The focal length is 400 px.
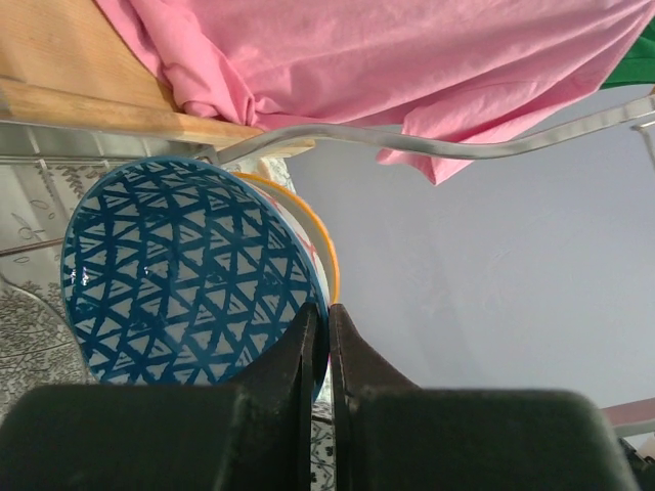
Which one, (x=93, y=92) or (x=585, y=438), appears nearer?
(x=585, y=438)

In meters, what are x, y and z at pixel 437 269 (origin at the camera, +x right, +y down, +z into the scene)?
(0.198, 0.035, 0.732)

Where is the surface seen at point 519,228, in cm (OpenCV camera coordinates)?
(33.0, -3.8, 69.0)

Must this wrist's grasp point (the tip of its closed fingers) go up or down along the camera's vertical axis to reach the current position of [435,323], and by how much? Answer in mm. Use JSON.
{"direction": "down", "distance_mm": 122}

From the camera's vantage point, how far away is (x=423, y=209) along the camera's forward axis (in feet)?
2.330

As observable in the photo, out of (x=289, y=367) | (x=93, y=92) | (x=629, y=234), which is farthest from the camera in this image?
(x=629, y=234)

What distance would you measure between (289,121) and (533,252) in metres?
0.498

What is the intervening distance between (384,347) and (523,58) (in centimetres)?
55.3

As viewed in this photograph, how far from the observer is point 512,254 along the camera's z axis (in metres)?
0.702

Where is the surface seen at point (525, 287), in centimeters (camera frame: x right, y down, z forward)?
(35.3, 6.8, 71.2)

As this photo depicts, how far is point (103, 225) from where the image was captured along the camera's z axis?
162 mm

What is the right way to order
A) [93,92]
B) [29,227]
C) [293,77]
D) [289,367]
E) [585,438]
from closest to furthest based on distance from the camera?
[585,438] < [289,367] < [29,227] < [93,92] < [293,77]

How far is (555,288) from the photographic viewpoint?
703mm

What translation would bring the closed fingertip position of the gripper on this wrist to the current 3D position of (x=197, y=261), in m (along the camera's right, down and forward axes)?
(-0.055, -0.014, 0.028)

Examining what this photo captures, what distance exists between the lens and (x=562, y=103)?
16.72 inches

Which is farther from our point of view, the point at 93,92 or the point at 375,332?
the point at 375,332

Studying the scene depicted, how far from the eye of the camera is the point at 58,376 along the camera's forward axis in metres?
0.199

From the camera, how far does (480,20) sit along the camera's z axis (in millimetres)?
382

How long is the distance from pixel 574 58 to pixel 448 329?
0.497m

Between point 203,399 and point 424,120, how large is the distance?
1.421 ft

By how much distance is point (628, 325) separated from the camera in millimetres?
697

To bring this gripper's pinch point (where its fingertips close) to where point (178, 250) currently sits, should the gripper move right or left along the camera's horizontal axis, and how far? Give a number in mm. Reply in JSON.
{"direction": "left", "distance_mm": 63}

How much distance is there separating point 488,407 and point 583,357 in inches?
33.43

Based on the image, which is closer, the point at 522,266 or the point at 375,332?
the point at 522,266

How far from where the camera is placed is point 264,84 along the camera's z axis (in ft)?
1.391

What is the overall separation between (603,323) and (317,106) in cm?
63.8

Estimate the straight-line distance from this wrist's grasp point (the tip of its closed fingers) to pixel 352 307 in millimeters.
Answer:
635
